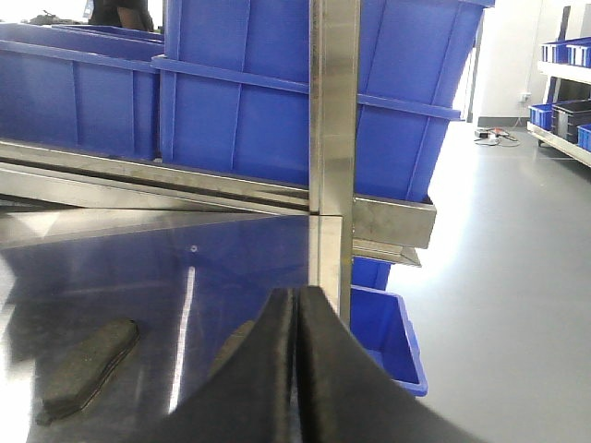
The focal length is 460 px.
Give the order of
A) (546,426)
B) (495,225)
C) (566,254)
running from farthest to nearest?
(495,225) > (566,254) > (546,426)

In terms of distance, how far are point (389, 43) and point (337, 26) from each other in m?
0.127

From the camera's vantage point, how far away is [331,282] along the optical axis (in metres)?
0.487

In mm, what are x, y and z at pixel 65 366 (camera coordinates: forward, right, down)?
(347, -173, 121)

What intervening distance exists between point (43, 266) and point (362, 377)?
1.735 feet

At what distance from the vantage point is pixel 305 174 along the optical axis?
0.741m

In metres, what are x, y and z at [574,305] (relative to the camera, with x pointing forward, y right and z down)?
(1.957, 1.193, 0.417)

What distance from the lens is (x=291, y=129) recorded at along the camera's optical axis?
0.715m

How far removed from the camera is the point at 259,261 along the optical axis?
20.87 inches

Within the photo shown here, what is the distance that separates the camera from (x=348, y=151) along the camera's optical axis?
2.043ft

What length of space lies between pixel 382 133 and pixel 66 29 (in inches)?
27.69

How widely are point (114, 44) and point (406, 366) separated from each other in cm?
105.7

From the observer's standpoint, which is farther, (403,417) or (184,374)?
(184,374)

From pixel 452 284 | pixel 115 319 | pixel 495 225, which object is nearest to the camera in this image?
pixel 115 319

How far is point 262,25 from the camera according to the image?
666 millimetres

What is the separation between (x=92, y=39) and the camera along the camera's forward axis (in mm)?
984

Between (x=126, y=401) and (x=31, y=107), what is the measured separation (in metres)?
0.637

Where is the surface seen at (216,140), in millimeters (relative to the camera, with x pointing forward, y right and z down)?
(736, -126, -107)

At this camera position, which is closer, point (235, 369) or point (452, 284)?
point (235, 369)

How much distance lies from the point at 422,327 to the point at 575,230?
146.5cm

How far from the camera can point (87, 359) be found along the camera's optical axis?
35.4cm

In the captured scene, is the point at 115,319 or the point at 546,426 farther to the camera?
the point at 546,426

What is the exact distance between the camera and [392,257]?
0.755m
